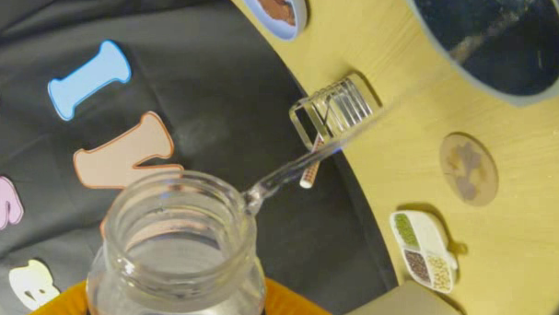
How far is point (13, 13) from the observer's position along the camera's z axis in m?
0.743

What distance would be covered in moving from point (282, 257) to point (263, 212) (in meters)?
0.141

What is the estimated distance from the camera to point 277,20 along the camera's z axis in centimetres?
49.1

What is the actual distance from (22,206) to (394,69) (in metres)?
1.138

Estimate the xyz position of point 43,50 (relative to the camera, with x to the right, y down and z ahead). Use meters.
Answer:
(-0.875, -0.505, 0.842)

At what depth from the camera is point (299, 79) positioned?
2.075ft

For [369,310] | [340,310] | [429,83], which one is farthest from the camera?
[340,310]

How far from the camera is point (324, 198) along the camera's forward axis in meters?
0.745

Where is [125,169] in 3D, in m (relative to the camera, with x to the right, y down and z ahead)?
(-0.432, 0.042, 0.777)

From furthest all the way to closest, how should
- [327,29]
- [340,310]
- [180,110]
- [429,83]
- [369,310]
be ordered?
[180,110]
[340,310]
[369,310]
[327,29]
[429,83]

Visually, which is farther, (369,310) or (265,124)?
(265,124)

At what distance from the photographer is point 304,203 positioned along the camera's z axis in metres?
0.747

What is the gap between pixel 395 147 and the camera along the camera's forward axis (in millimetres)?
408

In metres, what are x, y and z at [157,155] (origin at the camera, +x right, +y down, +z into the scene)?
(-0.336, -0.007, 0.786)

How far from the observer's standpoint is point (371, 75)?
363 mm

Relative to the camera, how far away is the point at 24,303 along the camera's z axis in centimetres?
68.8

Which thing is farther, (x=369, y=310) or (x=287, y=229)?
(x=287, y=229)

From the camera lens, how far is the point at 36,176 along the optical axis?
77.0 centimetres

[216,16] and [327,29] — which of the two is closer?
[327,29]

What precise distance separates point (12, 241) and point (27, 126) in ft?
1.680

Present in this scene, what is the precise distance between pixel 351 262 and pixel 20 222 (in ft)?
3.503

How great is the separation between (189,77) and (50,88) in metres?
0.566

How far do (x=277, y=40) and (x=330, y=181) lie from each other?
15.62 inches
